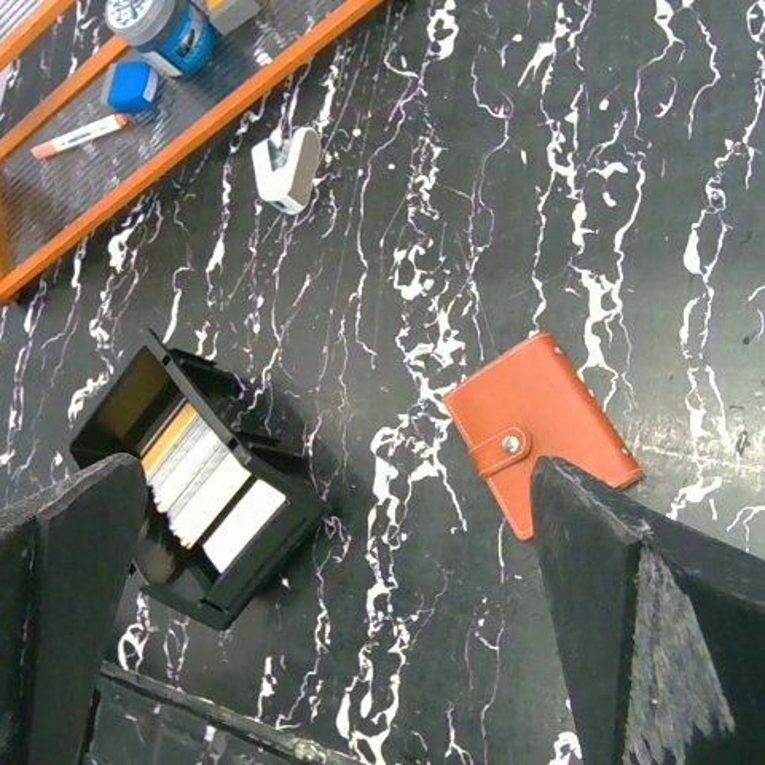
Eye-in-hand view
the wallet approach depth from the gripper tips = 17.4 cm
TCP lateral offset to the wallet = right: 10.4 cm
